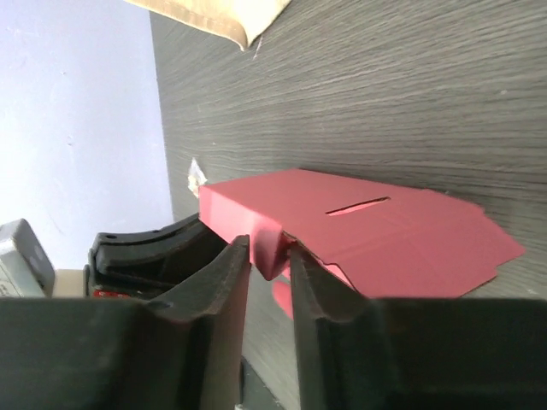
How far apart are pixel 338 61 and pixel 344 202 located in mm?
101

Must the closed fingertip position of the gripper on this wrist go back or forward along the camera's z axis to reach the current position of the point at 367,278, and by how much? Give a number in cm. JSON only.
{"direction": "back", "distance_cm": 3.9}

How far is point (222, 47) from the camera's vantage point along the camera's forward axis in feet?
1.17

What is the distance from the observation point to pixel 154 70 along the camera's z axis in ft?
2.27

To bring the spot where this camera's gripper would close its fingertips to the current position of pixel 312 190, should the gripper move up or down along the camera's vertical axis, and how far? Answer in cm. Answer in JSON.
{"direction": "up", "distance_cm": 2.6}

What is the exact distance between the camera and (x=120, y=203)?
2.309 ft

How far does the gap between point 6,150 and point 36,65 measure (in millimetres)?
162

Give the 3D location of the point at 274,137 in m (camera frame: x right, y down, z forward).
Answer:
(0.000, -0.059, 0.294)

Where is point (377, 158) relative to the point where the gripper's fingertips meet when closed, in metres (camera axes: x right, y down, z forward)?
(0.063, -0.045, 0.047)

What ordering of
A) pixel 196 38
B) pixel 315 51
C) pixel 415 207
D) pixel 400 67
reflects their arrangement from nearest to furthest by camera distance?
pixel 415 207, pixel 400 67, pixel 315 51, pixel 196 38

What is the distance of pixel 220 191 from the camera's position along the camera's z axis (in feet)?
0.66

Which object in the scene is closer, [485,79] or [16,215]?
[485,79]

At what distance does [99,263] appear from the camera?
0.19 meters

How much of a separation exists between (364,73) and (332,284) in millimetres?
147

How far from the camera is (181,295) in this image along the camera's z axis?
8.2cm

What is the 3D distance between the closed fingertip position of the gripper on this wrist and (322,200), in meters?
0.04

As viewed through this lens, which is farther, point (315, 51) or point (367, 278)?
point (315, 51)

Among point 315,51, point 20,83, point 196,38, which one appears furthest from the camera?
point 20,83

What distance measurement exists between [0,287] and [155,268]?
0.08 meters

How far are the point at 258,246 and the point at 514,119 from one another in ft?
0.38

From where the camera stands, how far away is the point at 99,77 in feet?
2.10

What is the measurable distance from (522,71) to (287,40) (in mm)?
171

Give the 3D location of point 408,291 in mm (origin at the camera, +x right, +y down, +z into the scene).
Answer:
(44, 29, 110)

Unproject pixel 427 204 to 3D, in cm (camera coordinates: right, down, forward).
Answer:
(7.0, 0.0, 15.3)

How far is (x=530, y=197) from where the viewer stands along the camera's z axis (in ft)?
0.43

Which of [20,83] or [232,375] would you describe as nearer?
[232,375]

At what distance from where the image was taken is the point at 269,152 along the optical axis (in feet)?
1.00
